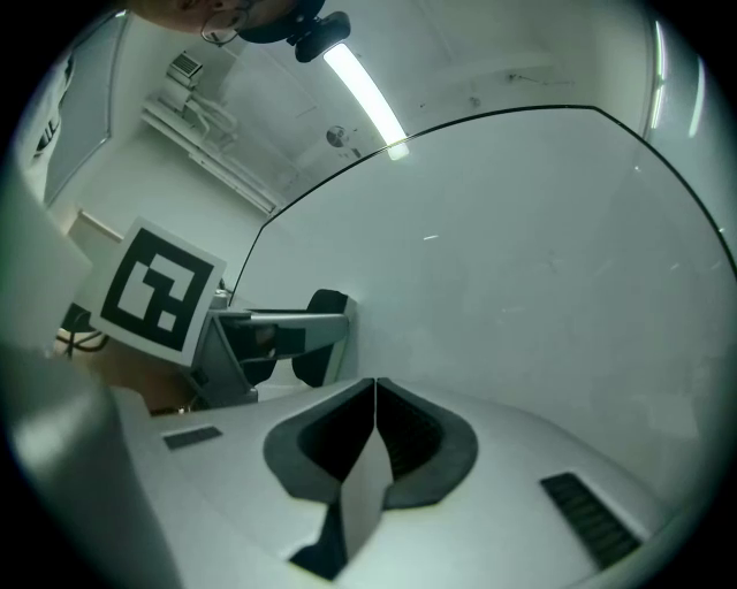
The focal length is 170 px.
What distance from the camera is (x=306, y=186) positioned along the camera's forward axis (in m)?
2.264

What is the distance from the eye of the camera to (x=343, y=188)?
0.376 m

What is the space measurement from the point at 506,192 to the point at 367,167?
1.051 feet

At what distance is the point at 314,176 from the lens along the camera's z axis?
211.7 centimetres

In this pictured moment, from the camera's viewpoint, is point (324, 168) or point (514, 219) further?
point (324, 168)

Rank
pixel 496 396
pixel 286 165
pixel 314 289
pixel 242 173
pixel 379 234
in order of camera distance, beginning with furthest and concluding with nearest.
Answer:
pixel 286 165 → pixel 242 173 → pixel 314 289 → pixel 379 234 → pixel 496 396

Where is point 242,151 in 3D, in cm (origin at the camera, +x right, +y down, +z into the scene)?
(-152.9, -169.1, 143.3)

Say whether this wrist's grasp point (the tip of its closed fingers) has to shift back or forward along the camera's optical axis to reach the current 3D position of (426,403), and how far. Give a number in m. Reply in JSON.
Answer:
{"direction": "back", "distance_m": 0.037}

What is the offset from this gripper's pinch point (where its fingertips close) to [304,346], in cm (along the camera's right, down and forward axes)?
(-5.3, -0.4, 4.2)

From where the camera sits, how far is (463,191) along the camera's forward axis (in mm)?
196

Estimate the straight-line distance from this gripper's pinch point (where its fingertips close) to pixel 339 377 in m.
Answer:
0.091

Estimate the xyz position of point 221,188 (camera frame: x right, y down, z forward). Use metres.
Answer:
(-1.873, -1.322, 1.579)

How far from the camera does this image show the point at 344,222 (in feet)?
0.999

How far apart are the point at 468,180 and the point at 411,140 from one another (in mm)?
237

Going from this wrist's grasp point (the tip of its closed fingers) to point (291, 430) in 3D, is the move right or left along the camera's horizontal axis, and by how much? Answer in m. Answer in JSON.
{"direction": "left", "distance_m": 0.020}

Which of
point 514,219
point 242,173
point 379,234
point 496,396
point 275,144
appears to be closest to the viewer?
point 496,396

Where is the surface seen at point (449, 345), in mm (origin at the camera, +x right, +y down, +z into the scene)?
(68, 46, 140)

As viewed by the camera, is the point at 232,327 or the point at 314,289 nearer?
the point at 232,327

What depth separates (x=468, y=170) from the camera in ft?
0.672

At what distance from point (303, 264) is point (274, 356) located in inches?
8.81

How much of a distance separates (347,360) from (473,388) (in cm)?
12.9

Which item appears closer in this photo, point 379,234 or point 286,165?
point 379,234

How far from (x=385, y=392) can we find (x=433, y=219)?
0.658 ft

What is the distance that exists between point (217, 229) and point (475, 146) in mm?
2498

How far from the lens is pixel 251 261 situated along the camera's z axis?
53.5 centimetres

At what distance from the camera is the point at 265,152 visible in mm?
1656

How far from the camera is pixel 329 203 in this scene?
1.239ft
